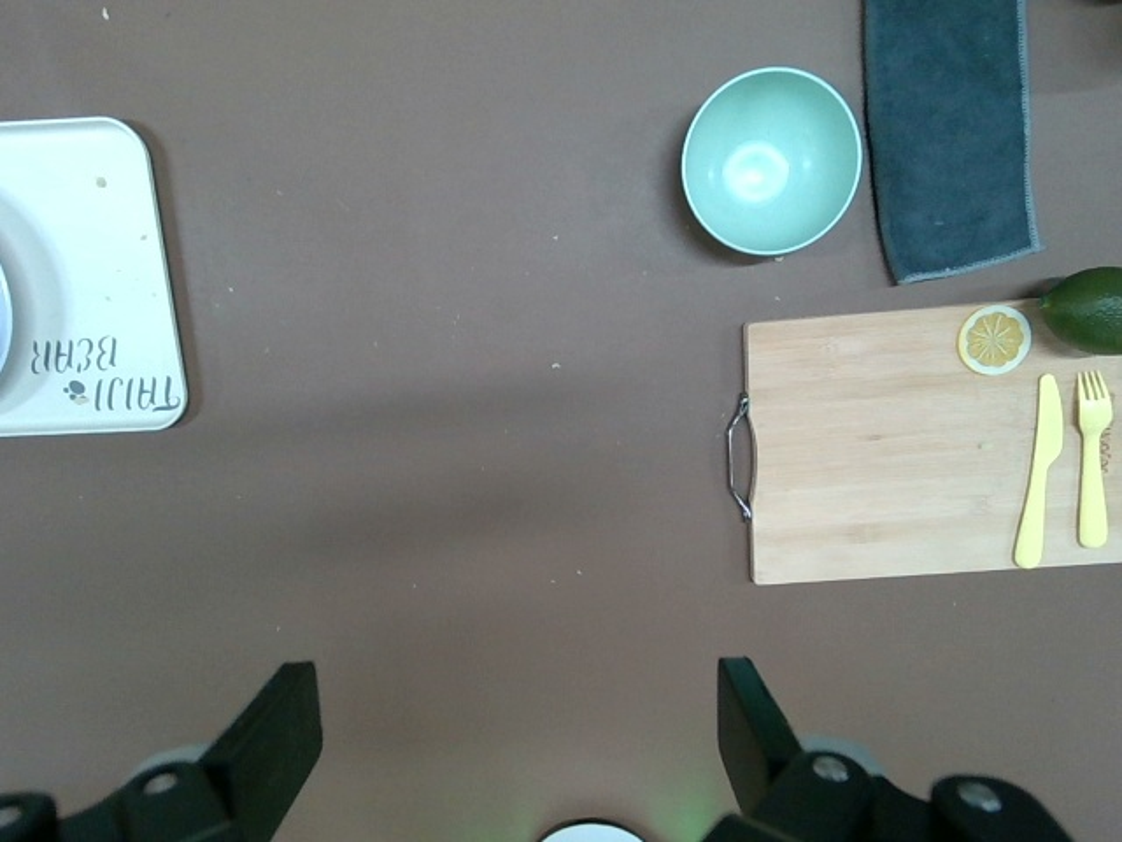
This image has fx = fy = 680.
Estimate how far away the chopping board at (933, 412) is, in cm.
60.8
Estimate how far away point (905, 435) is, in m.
0.58
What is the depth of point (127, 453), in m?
0.62
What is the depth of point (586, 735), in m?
0.66
